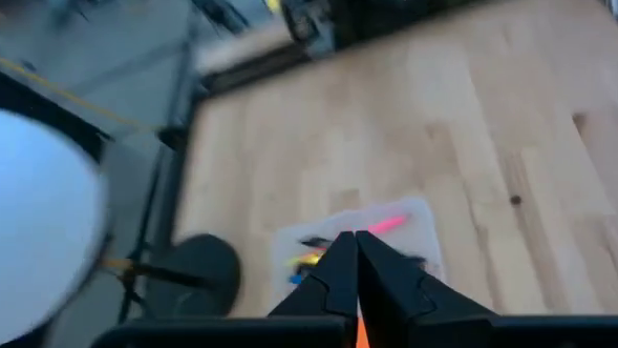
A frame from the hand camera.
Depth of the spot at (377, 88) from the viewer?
~52.4 centimetres
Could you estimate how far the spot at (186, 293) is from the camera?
~49.2 centimetres
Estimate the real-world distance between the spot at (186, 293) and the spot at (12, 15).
~458.7 centimetres
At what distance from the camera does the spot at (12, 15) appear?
~360.2 centimetres
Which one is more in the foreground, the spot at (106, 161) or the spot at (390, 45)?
the spot at (390, 45)
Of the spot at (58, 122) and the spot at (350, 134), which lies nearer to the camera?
the spot at (350, 134)
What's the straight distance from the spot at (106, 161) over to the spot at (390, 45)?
~222.2 centimetres
